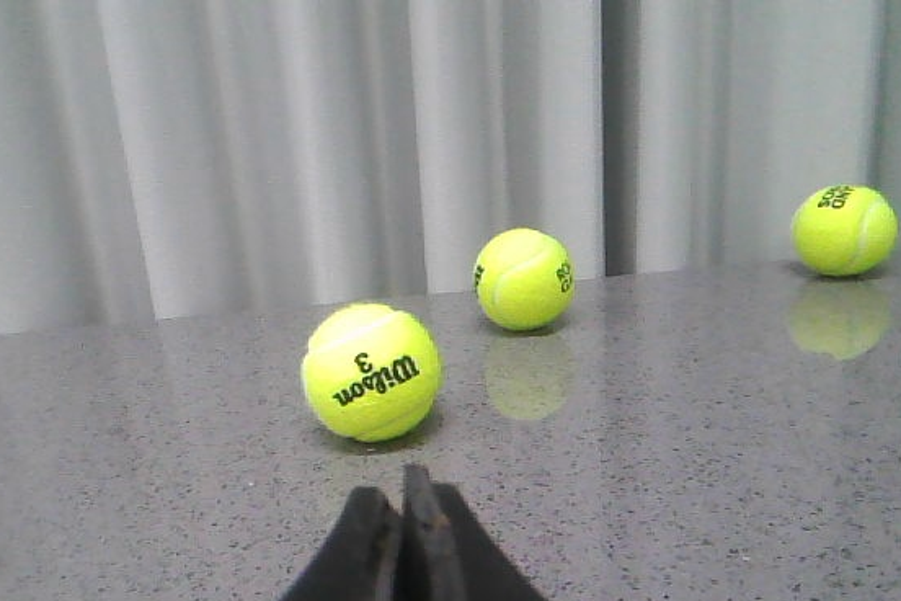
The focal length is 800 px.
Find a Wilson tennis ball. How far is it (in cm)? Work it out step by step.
Location: (846, 227)
Edge pixels: (844, 185), (844, 275)
Size in pixels = 275 - 185 = 90 px
True size ~ 6.4 cm
Depth = focal length * true size / size in pixels = 800 * 6.4 / 90 = 56.9 cm
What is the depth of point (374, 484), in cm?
35.4
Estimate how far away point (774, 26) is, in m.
0.63
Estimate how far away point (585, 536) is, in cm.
30.0
